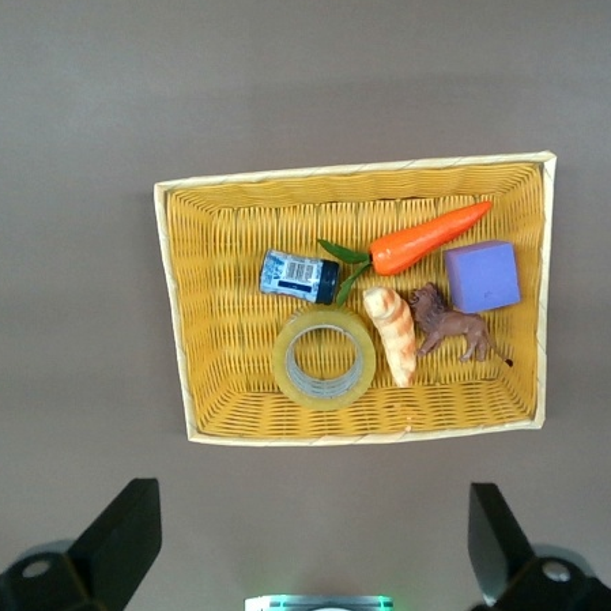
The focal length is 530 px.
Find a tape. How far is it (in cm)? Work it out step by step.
Location: (313, 392)
Opposite edges: (272, 359), (374, 359)
Span in pixels = 374 - 272 = 102 px
True span ≈ 10.9 cm
Distance = focal length · true span / span in pixels = 530 · 10.9 / 102 = 56.6 cm
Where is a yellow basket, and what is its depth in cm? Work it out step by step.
Location: (219, 222)
Opposite edges: (173, 318), (546, 291)
Span in pixels = √((546 - 173)² + (318 - 291)²) = 374 px
True span ≈ 38.2 cm
Distance = focal length · true span / span in pixels = 530 · 38.2 / 374 = 54.1 cm
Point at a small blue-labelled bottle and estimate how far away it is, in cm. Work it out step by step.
Location: (310, 279)
Opposite edges: (261, 270), (336, 284)
Span in pixels = √((336 - 261)² + (284 - 270)²) = 76 px
True span ≈ 7.8 cm
Distance = focal length · true span / span in pixels = 530 · 7.8 / 76 = 54.4 cm
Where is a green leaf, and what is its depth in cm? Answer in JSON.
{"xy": [349, 256], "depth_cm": 56.3}
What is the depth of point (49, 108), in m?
0.548
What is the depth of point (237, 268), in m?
0.584
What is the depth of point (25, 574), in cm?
10.3
